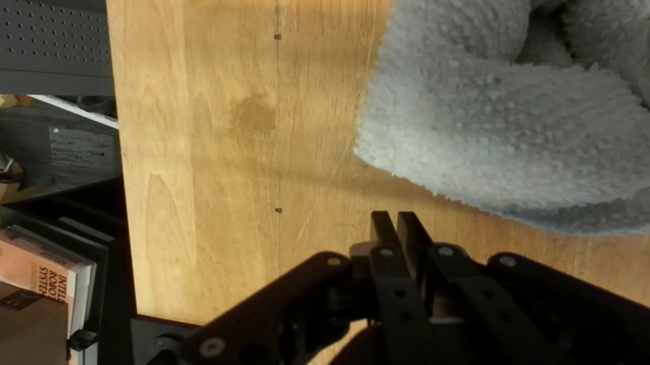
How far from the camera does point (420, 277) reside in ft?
0.45

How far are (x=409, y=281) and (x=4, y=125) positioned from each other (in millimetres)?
1929

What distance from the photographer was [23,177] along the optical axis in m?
1.50

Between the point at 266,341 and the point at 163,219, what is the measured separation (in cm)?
28.3

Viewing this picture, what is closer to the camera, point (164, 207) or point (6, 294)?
point (164, 207)

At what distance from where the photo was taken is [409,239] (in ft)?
0.49

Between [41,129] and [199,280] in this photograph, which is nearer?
[199,280]

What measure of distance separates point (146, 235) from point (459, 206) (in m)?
0.28

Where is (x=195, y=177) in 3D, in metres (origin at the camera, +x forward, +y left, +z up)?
(0.319, 0.112, 0.006)

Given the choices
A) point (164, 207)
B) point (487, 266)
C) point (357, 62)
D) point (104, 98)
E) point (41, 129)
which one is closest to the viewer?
point (487, 266)

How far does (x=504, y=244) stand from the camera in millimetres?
268

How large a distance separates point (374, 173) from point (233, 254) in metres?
0.14

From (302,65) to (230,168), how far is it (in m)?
0.10

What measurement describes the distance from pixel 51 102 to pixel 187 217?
4.499 feet

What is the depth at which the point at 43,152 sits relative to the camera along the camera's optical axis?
147.6cm

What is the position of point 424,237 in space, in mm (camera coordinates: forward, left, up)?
(142, -37, -20)

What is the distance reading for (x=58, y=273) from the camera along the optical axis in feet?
2.77

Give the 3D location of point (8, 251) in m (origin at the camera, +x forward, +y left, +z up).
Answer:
(0.868, 0.739, -0.155)

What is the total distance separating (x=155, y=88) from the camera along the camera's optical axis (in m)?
0.31

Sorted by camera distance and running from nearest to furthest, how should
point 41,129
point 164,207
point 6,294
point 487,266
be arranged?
1. point 487,266
2. point 164,207
3. point 6,294
4. point 41,129

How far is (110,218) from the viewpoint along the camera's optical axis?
1.00m

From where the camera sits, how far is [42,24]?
81.4 cm

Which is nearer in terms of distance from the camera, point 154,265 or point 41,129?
point 154,265
